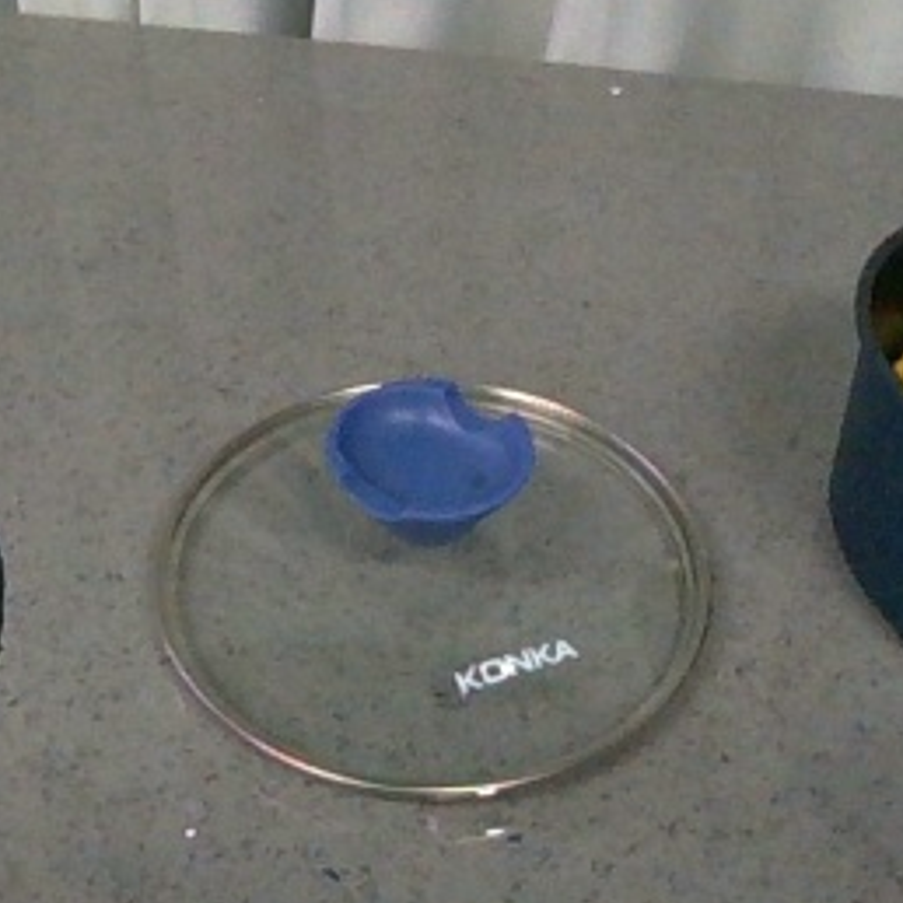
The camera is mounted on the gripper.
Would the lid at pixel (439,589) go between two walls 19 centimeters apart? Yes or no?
Yes.

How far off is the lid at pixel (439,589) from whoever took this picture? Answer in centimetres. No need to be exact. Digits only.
42

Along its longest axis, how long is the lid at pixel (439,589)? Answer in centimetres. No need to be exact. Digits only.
17

